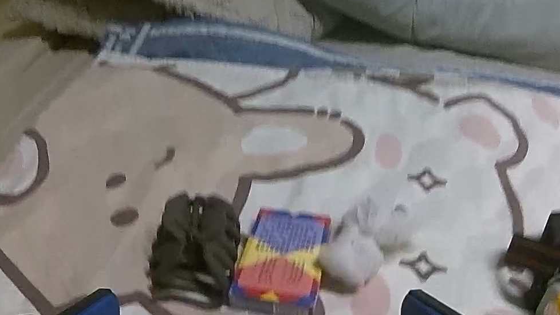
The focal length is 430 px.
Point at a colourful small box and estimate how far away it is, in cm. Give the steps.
Pixel: (278, 272)
Endpoints: (241, 253), (320, 269)
Apparent span = sqrt((320 - 241)**2 + (269 - 253)**2) = 81 px
Physical span ~ 5.9 cm
Distance from the camera = focal length * physical span / apparent span = 430 * 5.9 / 81 = 31.3 cm
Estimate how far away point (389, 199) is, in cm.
36.5
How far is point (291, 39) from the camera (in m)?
0.55
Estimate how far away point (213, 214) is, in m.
0.30
